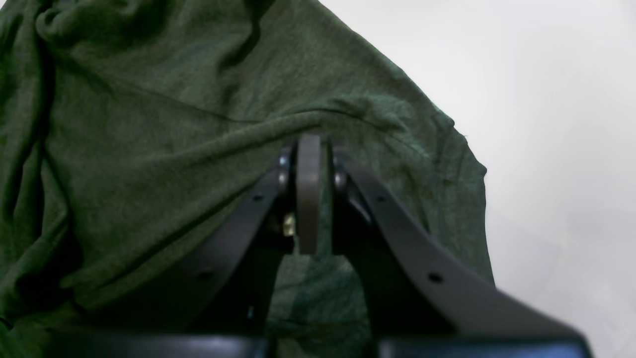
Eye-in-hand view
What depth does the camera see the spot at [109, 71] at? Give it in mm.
185 mm

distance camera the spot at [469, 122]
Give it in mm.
172 mm

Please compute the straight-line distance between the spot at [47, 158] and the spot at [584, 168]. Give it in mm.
362 mm

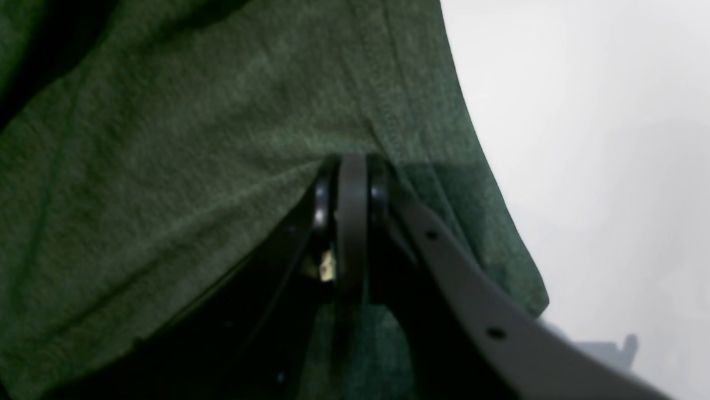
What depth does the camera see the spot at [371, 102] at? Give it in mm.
112 mm

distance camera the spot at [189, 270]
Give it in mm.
124 mm

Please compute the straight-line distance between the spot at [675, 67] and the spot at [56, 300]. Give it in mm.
225 mm

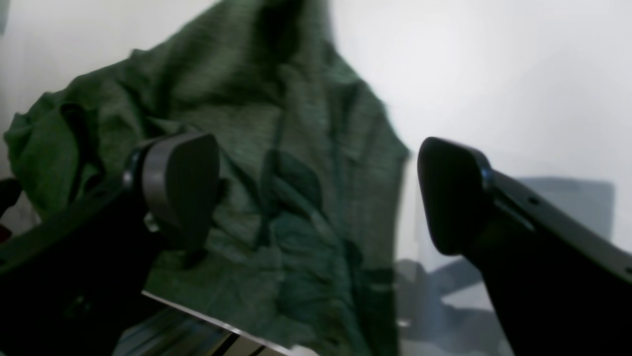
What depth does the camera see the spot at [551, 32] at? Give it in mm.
78 mm

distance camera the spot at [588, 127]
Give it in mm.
78 mm

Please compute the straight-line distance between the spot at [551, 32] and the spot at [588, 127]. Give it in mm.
30 mm

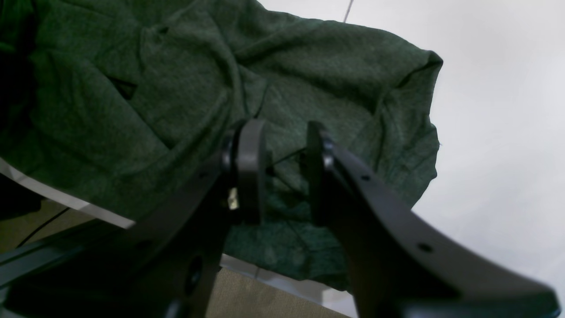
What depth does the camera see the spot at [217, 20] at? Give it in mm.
182 mm

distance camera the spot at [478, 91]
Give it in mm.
177 mm

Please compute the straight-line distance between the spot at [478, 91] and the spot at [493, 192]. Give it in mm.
77 mm

